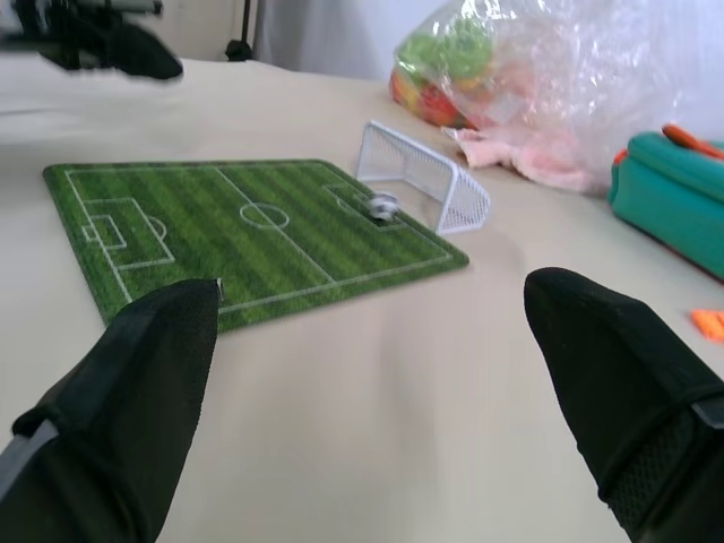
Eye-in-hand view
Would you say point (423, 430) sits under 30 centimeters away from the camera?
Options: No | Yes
Yes
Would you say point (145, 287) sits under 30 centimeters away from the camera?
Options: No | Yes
Yes
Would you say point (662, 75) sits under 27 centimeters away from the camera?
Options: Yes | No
No
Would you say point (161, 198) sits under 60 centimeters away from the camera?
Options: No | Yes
Yes
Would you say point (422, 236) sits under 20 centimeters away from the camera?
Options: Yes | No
No
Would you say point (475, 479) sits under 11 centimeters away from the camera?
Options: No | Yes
No
